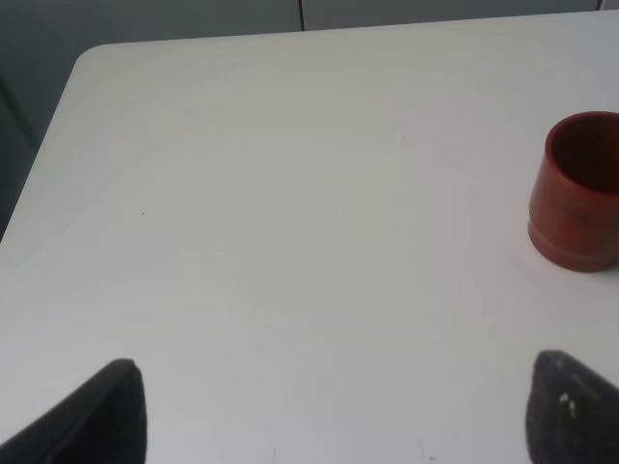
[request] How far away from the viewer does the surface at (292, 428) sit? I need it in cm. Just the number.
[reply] 37.6
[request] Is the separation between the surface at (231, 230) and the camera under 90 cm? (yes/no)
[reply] yes
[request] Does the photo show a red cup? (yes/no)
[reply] yes
